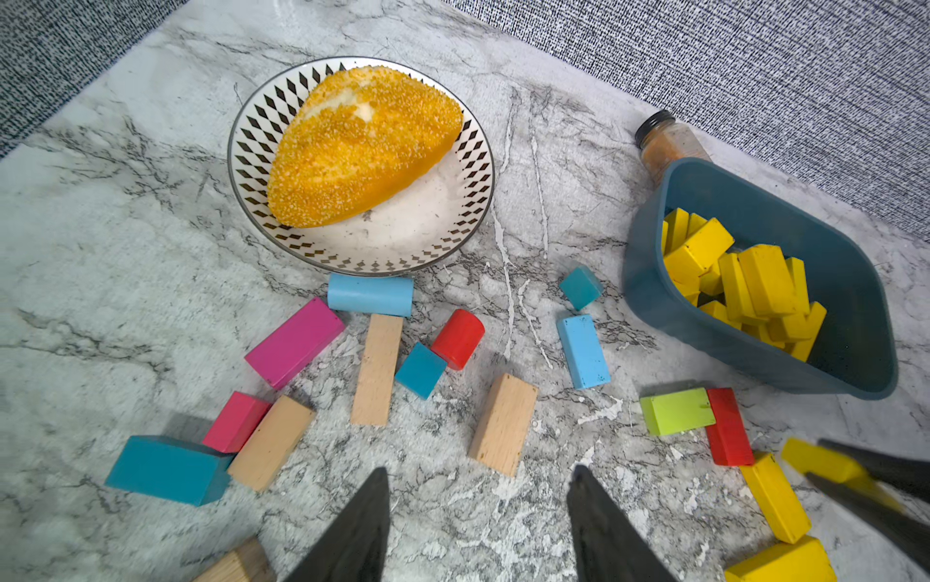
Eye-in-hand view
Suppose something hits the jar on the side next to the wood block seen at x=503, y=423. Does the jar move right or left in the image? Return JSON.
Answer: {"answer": "right"}
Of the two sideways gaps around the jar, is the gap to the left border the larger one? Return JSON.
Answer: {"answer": "yes"}
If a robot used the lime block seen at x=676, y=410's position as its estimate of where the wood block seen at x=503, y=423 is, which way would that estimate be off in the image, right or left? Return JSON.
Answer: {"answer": "right"}
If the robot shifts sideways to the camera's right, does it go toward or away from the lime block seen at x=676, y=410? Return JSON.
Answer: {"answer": "toward"}
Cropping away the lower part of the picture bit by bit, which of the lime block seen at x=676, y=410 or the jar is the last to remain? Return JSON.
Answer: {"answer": "the jar"}
